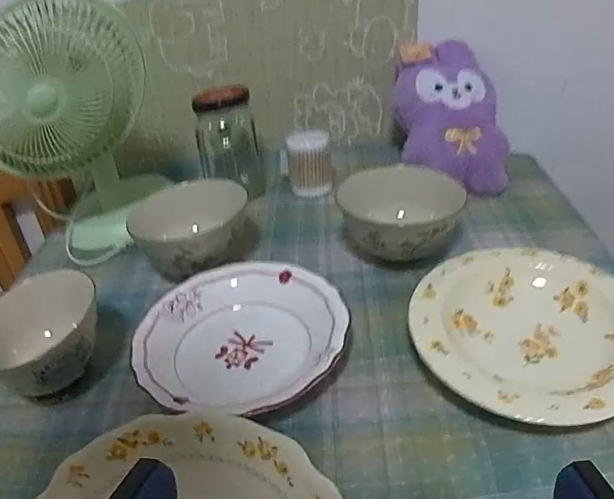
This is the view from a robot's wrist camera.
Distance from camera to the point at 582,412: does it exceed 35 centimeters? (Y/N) N
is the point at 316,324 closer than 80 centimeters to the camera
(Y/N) Y
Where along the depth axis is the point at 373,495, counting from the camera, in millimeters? About 280 millimeters from the camera.
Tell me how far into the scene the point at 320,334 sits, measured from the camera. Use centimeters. 38.8 centimeters from the camera.
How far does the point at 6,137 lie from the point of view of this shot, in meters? It's about 0.453 meters away.
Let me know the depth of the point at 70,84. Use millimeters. Its depth is about 443 millimeters.
